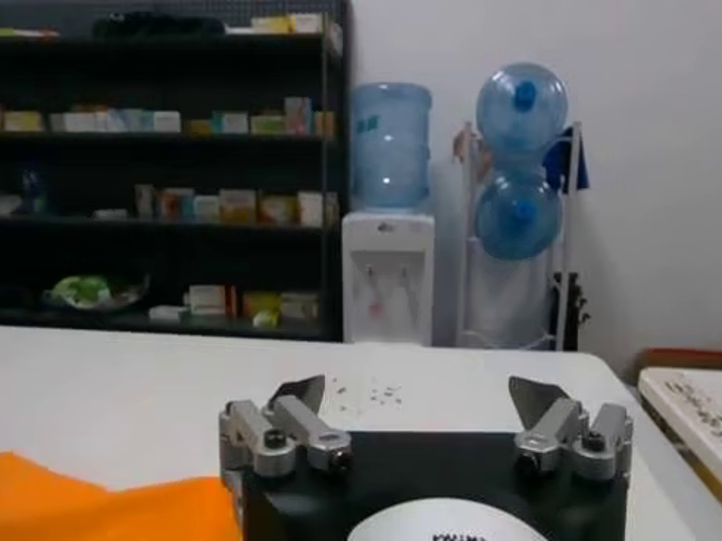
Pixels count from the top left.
* **depth at the spot at pixel (147,30) (feet):** 5.5
* **the spot at pixel (372,149)-to-spot at pixel (55,75) depth gap (feet):** 1.4
* **which nearer the spot at pixel (421,147) vs the spot at pixel (528,306):** spot at pixel (421,147)
* **camera depth of the spot at pixel (440,119) (feet):** 6.0
